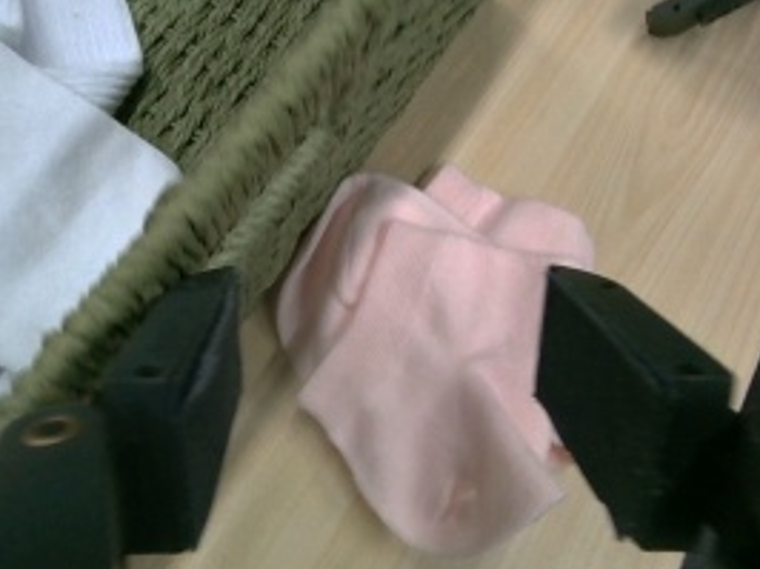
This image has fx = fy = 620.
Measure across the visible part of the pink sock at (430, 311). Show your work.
Real span ≈ 13.2 cm
Edge pixels: (399, 537), (451, 166)
Apparent span = √((451 − 399)² + (537 − 166)²) = 375 px
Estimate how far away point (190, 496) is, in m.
0.07
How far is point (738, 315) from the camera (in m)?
0.24
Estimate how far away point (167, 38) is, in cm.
22.8
